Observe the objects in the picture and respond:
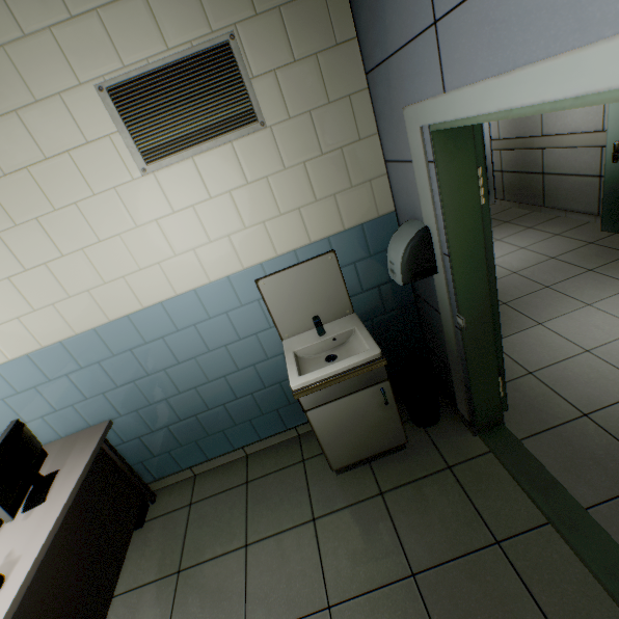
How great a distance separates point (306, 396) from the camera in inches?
83.0

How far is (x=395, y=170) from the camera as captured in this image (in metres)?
2.05

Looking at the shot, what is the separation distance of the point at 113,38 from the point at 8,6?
1.51 feet

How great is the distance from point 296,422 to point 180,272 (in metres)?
1.62

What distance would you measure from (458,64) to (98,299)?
236cm

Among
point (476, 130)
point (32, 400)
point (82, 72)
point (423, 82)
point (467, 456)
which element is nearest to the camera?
point (423, 82)

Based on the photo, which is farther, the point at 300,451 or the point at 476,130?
the point at 300,451

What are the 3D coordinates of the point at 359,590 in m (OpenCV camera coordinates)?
(0.28, 1.58, 1.86)

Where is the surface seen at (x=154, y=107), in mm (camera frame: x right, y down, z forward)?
(-861, -1121, 1848)

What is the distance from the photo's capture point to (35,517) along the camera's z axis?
1946 millimetres

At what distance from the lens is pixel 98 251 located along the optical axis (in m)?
2.11

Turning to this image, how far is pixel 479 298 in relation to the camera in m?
1.93

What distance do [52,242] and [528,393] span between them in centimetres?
349

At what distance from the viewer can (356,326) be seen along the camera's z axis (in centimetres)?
236

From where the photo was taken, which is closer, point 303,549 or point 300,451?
point 303,549

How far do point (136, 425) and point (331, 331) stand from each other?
177cm

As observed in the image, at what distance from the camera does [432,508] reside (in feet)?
6.88

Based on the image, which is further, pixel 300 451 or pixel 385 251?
pixel 300 451

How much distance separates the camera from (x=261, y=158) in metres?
2.05

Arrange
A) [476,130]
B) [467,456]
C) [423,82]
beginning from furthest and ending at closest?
[467,456] > [476,130] > [423,82]

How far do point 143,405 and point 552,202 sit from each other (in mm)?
6028

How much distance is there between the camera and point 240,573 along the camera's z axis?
84.4 inches

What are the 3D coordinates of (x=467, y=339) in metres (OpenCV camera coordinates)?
(0.97, 0.18, 2.04)
